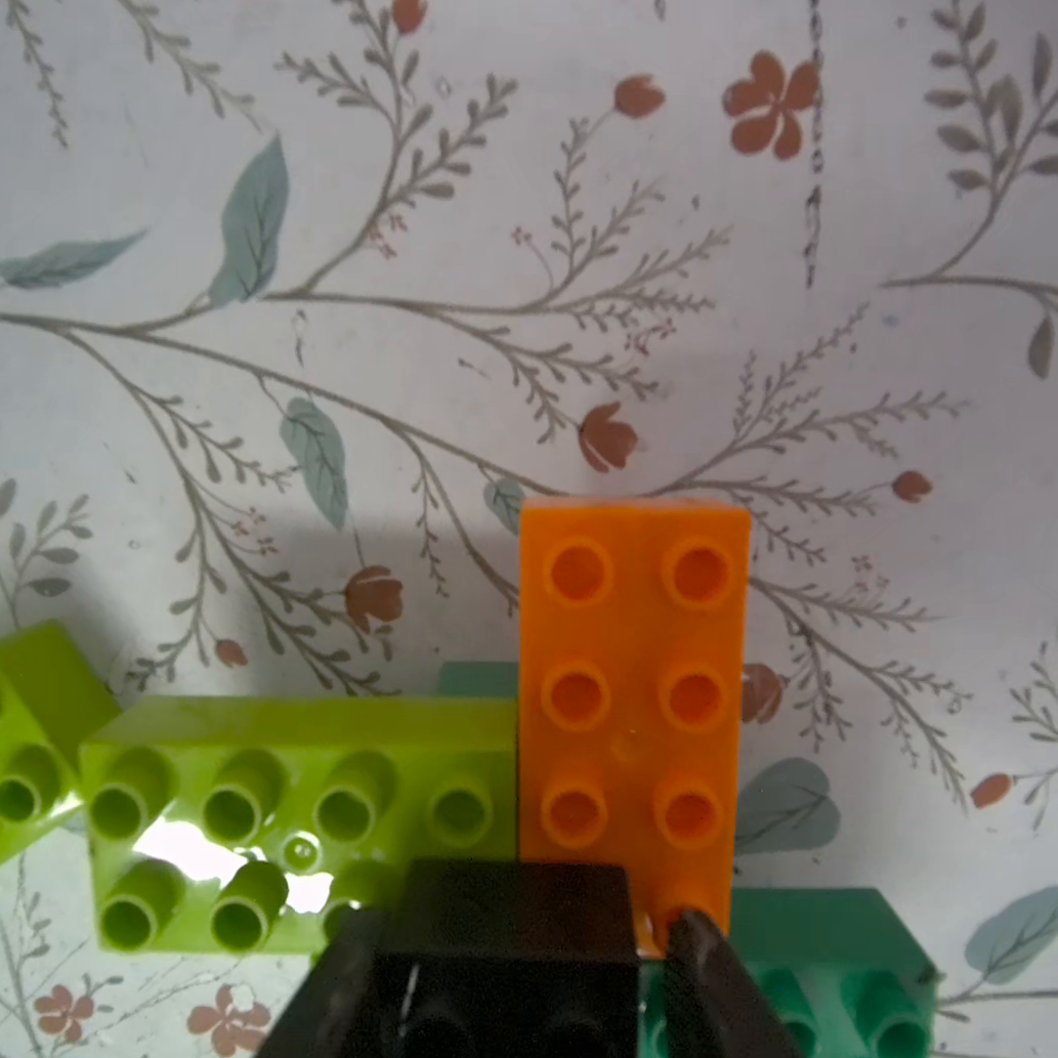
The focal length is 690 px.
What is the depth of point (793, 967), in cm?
11.5
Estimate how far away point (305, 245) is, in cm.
12.6
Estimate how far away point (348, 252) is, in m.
0.13
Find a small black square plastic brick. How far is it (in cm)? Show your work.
Location: (506, 953)
Edges: (381, 1024), (636, 1024)
Size in the image = 636 - 381 = 255 px
Physical size ≈ 3.0 cm
Depth = focal length · physical size / size in the image = 690 · 3.0 / 255 = 8.1 cm
